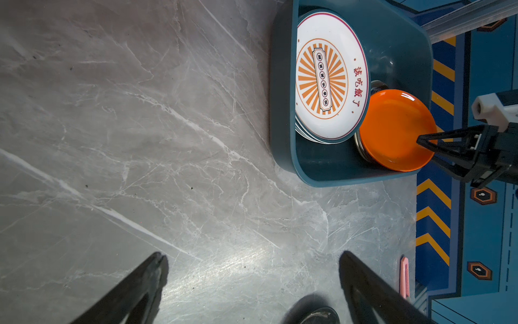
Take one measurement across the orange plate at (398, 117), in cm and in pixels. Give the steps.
Real span ≈ 13.9 cm
Edge pixels: (387, 167), (412, 95)
Apparent span = √((412 - 387)² + (167 - 95)²) = 76 px
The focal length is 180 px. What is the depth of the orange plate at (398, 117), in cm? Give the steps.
Depth = focal length · real span / apparent span = 180 · 13.9 / 76 = 32.9 cm
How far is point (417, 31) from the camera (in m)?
0.323
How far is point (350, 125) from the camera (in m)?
0.301
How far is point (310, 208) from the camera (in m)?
0.324
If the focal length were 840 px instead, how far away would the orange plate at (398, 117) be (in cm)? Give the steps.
Depth = focal length · real span / apparent span = 840 · 13.9 / 76 = 153.6 cm
